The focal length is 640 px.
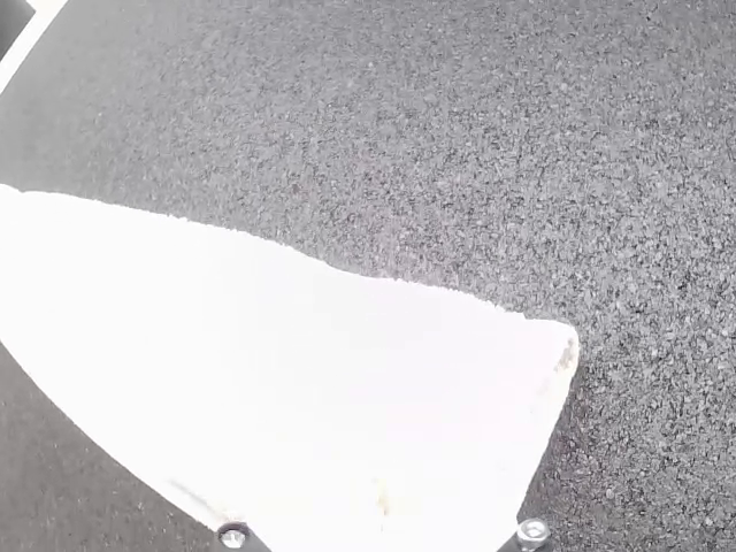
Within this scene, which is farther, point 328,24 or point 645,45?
point 328,24

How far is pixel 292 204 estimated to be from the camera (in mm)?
259

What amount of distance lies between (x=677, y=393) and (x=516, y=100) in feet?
0.416

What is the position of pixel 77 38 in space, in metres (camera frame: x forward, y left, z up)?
(0.502, 0.288, 0.241)

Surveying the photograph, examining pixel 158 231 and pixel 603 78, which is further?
pixel 158 231

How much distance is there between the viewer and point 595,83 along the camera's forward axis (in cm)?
21.5

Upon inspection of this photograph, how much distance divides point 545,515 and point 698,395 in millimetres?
56

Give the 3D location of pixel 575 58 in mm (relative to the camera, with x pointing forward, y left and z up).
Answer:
(224, -79, 90)

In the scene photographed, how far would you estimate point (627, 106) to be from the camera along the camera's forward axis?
20.5cm

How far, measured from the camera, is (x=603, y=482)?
0.525 feet

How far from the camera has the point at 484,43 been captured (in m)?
0.249

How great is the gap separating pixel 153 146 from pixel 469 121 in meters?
0.190

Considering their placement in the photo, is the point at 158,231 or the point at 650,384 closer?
the point at 650,384

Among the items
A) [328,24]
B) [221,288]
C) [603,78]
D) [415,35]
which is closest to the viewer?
[603,78]

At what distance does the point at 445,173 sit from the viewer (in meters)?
0.230

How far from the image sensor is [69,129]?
40.9 centimetres

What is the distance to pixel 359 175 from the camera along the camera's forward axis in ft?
0.815

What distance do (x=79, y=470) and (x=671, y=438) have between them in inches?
9.72

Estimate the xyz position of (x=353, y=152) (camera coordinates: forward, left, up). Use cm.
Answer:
(25.6, 0.9, 5.5)

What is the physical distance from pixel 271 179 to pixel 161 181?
80 millimetres

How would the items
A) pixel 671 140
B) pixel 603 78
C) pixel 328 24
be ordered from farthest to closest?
pixel 328 24
pixel 603 78
pixel 671 140

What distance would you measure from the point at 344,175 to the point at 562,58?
0.101 meters

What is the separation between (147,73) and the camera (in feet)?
1.250
